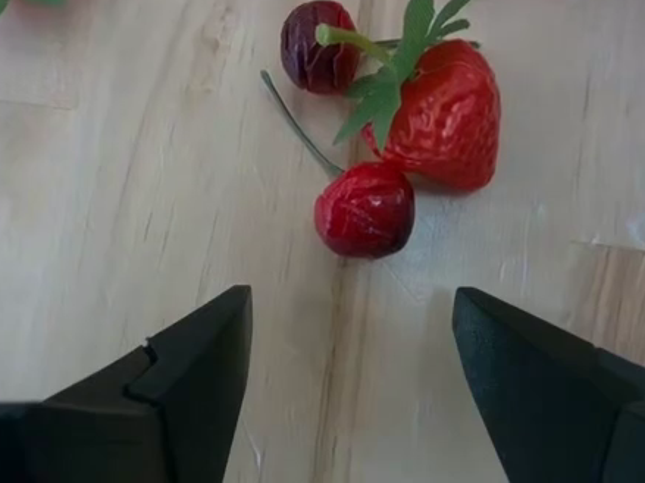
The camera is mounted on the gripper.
With respect to the fingers, the strawberry near [426, 115] is located on the right.
In the plane at right angles to the fingers, the tool must move to align with the thin stem near [331, 35] by 0.6 cm left and 5.8 cm up.
The gripper-frame move from the fingertips to the red cherry near [363, 206] is 0.1 cm right, 2.3 cm up and 0.3 cm forward.
The thin stem near [331, 35] appears at a camera distance of 9.3 cm.
